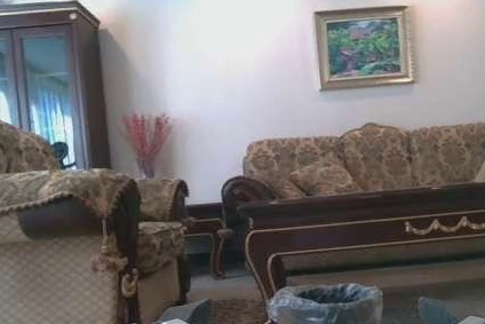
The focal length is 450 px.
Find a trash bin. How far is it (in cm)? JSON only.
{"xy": [326, 311], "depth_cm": 110.5}
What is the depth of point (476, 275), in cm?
250.6
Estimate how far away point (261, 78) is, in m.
3.876
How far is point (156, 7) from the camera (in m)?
3.849
